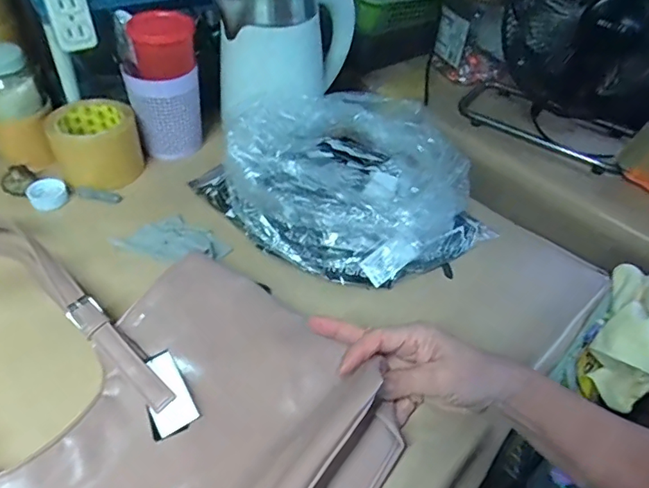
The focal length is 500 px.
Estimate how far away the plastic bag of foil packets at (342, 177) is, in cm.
57.9
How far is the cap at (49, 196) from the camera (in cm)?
60.1
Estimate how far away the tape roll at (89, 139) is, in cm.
63.5
